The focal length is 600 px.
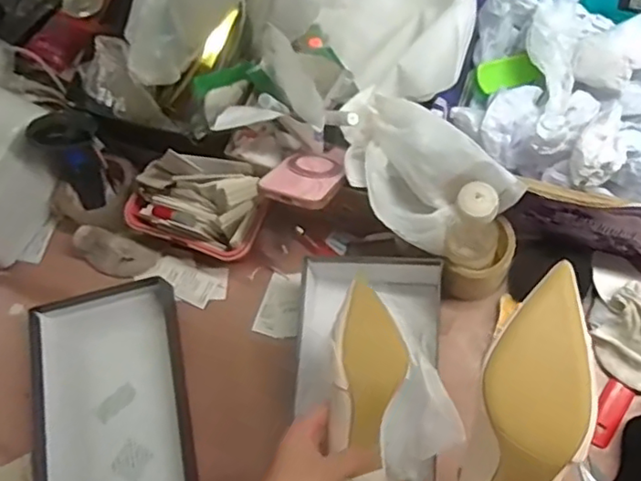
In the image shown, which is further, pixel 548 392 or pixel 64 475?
pixel 64 475

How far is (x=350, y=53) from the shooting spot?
2.549 feet

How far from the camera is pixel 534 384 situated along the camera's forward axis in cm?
36.1

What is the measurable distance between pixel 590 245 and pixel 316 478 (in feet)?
1.372

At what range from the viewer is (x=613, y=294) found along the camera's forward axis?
0.643 m

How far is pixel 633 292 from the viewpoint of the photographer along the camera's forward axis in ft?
2.040

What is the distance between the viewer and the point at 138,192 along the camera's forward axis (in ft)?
2.529

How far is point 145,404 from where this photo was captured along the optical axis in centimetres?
72.6

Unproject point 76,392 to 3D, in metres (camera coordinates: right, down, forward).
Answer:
(-0.280, 0.180, 0.733)

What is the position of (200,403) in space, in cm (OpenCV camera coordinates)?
(-13.8, 19.3, 71.7)

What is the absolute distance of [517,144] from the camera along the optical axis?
647 millimetres

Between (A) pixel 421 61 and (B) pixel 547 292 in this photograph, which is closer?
(B) pixel 547 292

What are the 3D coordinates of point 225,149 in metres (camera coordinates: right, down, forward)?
(-0.104, -0.102, 0.720)

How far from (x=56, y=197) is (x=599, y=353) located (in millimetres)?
697

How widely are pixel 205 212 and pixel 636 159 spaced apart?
1.630 feet

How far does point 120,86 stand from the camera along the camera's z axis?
2.388 feet

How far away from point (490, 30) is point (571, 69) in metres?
0.109

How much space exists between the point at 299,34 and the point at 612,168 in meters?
0.384

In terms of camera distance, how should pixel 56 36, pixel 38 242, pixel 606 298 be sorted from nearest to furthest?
pixel 606 298, pixel 38 242, pixel 56 36

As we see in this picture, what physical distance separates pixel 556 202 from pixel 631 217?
84 mm

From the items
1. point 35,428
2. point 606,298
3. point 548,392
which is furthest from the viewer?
point 35,428

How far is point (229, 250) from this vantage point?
0.735 m

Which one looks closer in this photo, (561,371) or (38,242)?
(561,371)
